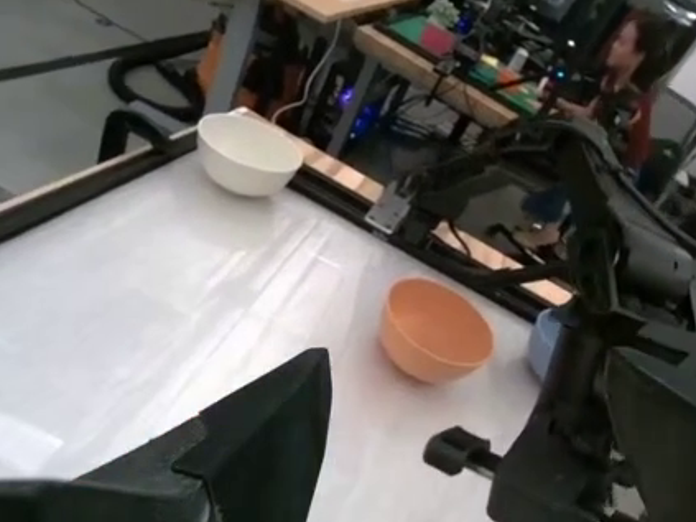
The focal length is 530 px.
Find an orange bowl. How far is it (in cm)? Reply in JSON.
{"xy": [435, 331], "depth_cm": 71.7}
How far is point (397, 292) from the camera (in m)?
0.693
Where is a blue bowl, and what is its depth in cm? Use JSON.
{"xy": [543, 328], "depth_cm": 78.3}
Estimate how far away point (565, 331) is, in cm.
37.3
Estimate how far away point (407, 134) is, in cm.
342.8
